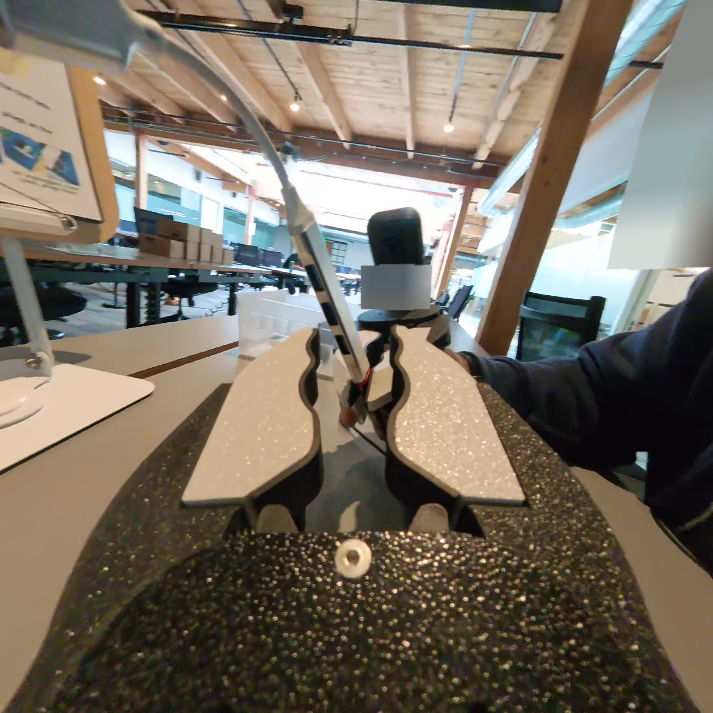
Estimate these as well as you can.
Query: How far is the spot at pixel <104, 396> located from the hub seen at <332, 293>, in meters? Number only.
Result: 0.305
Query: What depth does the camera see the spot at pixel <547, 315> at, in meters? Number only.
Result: 1.065
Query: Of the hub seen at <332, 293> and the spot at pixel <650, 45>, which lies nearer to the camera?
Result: hub seen at <332, 293>
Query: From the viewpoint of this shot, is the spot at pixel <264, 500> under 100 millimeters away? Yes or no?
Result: yes
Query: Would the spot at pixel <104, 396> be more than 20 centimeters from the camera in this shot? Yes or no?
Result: yes
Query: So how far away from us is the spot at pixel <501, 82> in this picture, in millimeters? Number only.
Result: 3664
